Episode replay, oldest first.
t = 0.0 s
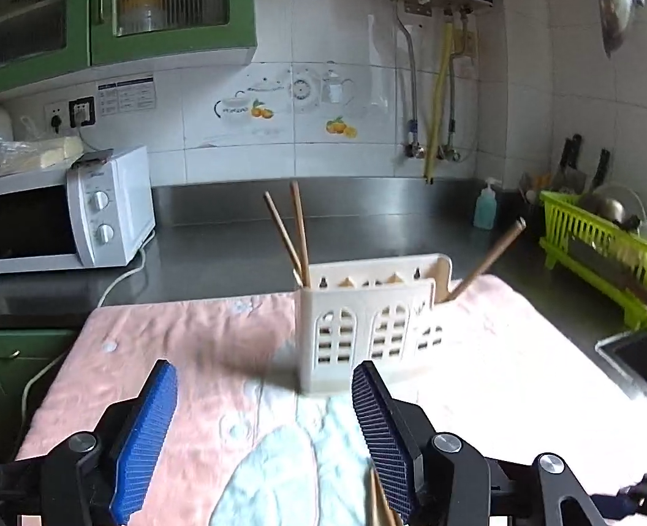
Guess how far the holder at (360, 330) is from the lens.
40.7 centimetres
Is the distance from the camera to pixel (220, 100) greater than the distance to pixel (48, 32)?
yes
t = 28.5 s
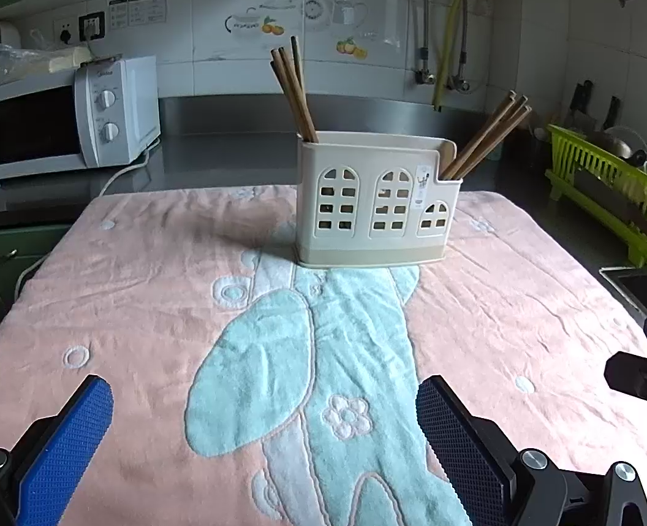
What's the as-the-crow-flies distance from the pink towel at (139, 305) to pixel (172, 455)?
17.6 centimetres
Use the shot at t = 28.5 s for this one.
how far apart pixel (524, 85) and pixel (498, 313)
101.3 centimetres
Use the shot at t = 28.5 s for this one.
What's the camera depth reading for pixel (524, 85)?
101.8 centimetres
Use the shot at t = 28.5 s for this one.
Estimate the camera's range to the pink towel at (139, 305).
34.5 centimetres
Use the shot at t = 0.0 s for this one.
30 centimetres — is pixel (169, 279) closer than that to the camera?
no
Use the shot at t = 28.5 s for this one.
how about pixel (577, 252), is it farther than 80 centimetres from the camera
no
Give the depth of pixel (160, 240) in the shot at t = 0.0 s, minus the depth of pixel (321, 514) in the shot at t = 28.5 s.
75.3 centimetres
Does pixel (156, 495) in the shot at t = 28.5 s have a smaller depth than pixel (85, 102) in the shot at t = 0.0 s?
yes
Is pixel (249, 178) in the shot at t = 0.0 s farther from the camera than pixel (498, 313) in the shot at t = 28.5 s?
yes
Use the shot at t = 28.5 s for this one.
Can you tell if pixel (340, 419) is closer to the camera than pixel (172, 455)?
no
